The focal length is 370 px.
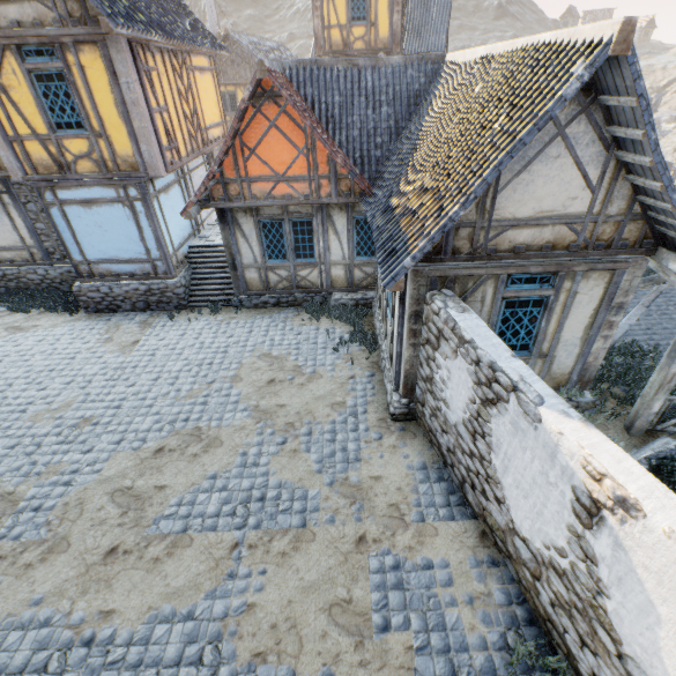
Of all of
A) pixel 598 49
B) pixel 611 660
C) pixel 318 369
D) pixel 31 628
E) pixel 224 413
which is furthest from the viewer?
pixel 318 369

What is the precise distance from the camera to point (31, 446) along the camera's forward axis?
7.89 meters

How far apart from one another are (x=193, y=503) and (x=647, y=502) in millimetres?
6502

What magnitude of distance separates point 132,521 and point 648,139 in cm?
951

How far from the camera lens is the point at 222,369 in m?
9.72

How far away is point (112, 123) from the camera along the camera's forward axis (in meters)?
9.72

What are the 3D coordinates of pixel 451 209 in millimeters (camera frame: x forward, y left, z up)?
(5233, -1610, 1809)

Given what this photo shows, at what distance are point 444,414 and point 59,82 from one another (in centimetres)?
1171

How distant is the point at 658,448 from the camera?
5.74m

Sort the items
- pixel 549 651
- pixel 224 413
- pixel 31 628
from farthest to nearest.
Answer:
1. pixel 224 413
2. pixel 31 628
3. pixel 549 651

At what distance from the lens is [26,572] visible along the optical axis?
19.0 ft

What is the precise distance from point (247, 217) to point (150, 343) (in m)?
4.59

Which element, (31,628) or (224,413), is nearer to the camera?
(31,628)

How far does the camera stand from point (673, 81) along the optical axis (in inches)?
2243

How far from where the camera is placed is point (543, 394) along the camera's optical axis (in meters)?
4.30

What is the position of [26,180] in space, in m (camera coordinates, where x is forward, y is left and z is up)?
(10.45, 8.48, 4.26)

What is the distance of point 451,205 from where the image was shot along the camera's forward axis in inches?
206

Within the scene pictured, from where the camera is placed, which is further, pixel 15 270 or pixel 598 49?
pixel 15 270

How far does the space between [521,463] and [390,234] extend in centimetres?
423

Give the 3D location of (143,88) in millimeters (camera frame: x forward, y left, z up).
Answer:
(9569, 4843, 6234)

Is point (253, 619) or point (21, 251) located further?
point (21, 251)

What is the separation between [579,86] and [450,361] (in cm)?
380

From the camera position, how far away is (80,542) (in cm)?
613
